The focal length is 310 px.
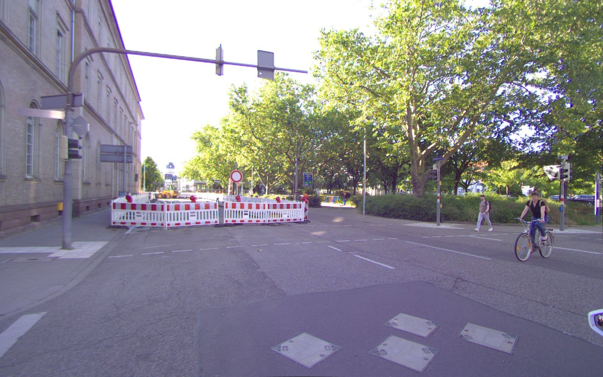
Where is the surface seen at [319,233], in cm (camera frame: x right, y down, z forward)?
(60, 156, 1175)

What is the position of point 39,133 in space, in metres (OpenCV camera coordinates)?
(-10.28, -2.15, 12.03)

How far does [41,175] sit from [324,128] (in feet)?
74.3

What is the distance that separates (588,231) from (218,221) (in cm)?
1788

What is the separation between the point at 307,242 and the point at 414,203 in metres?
11.1

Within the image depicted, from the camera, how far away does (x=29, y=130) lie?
38.7ft

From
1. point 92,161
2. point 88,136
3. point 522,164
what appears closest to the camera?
point 88,136

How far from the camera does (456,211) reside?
57.3 ft

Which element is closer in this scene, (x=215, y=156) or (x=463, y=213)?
(x=463, y=213)

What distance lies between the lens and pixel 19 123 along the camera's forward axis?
10.4 m

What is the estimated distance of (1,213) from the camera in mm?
9221

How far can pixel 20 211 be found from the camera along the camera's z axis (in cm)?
1037

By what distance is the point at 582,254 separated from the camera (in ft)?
26.5

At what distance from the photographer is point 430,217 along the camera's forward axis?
17.9 metres

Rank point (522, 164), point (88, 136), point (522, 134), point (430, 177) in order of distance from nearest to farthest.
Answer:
point (430, 177), point (88, 136), point (522, 164), point (522, 134)

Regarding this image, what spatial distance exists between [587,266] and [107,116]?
2848cm

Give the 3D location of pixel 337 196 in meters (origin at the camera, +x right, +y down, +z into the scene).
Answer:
(4.57, 0.80, 41.89)

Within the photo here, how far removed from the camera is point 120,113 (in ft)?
98.6

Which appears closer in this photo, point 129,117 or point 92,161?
point 92,161

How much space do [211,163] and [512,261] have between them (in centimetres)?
6484

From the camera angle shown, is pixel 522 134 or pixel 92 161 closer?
pixel 92 161

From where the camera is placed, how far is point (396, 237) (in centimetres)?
1102

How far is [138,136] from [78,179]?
131 feet
